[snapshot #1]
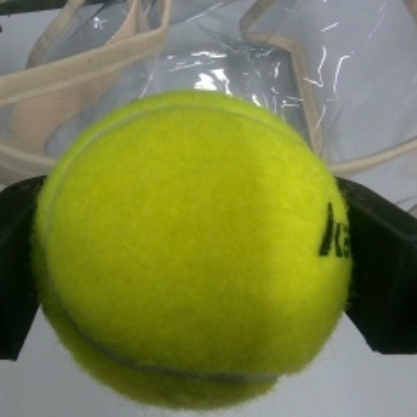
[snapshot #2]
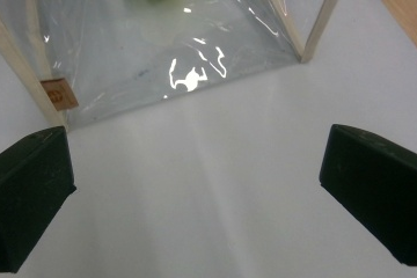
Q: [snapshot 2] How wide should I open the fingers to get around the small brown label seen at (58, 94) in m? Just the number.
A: 0.017
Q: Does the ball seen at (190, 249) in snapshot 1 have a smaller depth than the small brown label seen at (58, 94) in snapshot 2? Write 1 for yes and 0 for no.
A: 1
